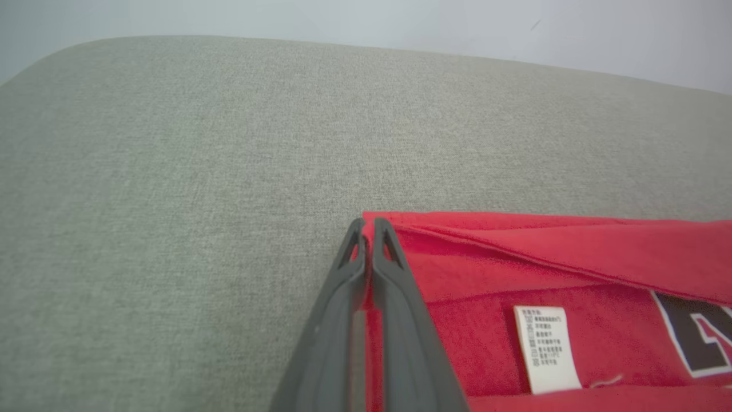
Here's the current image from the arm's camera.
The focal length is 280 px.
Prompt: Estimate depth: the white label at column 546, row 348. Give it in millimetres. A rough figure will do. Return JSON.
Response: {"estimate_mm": 107}

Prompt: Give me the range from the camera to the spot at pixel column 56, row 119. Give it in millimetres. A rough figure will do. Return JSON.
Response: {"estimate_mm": 173}

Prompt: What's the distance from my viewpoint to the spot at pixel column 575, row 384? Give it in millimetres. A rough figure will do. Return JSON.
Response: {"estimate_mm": 103}

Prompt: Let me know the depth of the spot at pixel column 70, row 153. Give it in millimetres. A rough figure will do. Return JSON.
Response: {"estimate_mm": 154}

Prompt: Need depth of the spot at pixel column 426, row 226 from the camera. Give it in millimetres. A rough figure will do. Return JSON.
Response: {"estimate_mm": 127}

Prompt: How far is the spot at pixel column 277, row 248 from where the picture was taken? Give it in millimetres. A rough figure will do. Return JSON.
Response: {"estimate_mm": 127}

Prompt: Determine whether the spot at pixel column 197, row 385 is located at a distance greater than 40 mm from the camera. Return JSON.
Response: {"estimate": true}

